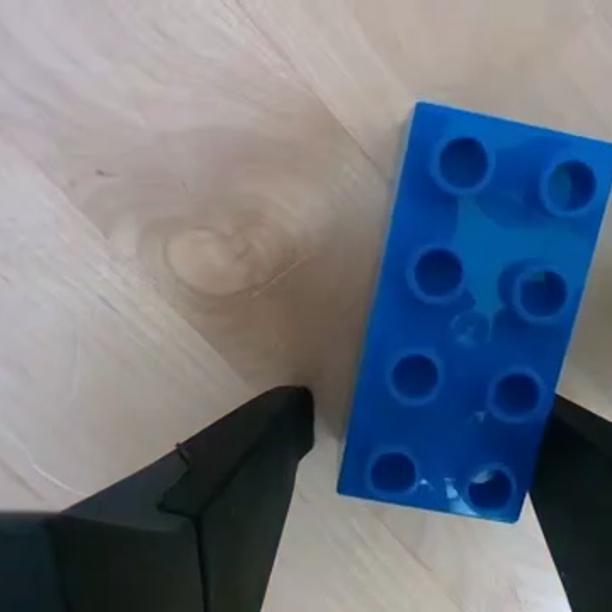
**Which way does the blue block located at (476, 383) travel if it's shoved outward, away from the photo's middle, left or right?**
right

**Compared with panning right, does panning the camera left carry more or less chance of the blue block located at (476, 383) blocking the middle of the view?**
less

